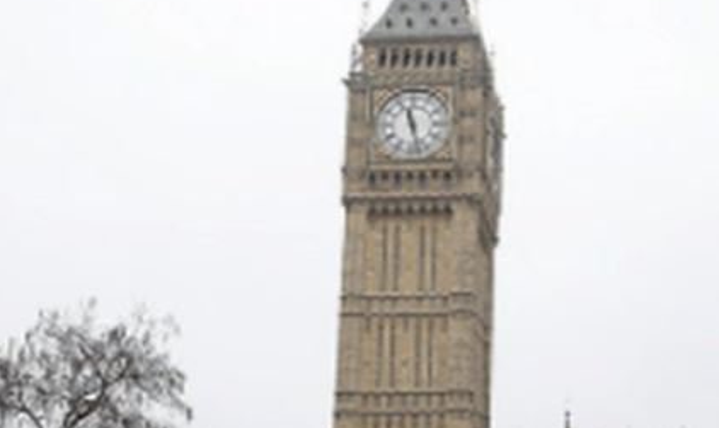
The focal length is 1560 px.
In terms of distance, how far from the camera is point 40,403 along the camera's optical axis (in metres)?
34.3

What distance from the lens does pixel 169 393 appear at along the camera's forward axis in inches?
1396

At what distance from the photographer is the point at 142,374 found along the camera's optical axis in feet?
114

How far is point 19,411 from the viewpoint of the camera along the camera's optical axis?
34.1 m

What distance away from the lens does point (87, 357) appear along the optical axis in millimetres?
33790

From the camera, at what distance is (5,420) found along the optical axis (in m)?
34.8

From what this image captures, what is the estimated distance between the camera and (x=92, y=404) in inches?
1300

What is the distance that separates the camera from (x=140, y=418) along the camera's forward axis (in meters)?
34.7

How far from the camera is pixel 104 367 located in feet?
112

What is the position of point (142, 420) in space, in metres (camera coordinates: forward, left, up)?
(34.72, 4.77, -4.55)
